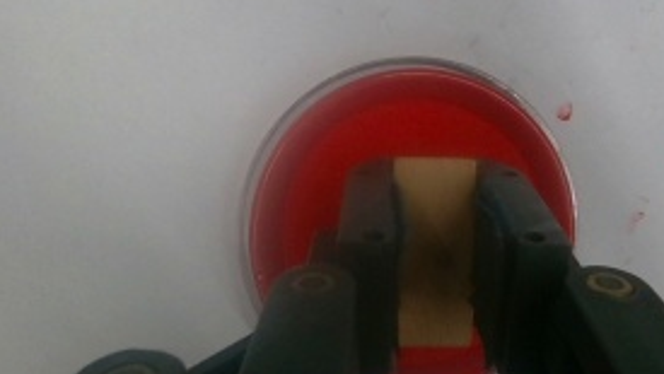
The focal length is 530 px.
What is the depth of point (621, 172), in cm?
14.7
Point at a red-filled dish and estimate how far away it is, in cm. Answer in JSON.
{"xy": [310, 162], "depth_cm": 11.8}
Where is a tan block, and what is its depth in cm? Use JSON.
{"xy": [435, 249], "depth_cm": 9.8}
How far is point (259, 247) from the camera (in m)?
0.12
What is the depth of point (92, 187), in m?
0.12
